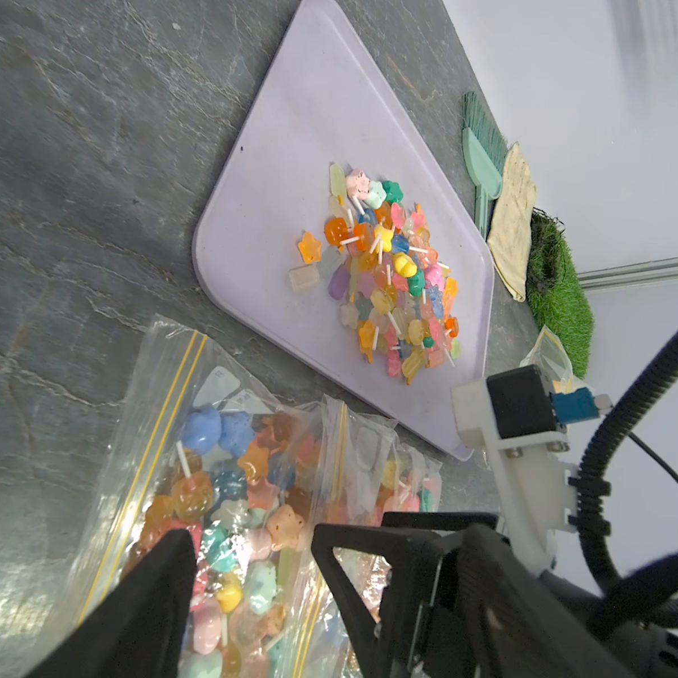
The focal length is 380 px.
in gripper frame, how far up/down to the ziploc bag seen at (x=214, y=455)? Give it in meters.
0.058 meters down
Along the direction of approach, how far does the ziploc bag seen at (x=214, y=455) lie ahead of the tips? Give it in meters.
0.092 meters
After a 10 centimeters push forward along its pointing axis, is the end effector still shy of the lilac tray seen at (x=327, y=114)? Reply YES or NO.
YES
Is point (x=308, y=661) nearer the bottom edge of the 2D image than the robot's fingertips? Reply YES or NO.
YES
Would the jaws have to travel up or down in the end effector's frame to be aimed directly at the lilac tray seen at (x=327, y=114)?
up
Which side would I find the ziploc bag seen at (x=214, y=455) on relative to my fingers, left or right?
left
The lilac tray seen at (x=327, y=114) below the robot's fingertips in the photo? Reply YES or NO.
NO
